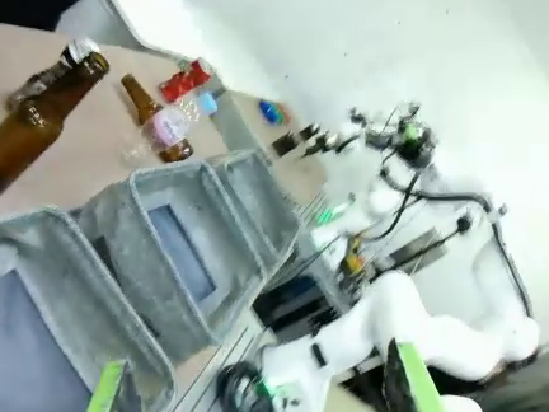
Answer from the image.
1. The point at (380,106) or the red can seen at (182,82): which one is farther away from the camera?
point at (380,106)
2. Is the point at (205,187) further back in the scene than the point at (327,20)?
No
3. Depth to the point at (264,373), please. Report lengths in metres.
1.0
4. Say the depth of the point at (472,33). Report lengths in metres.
3.2
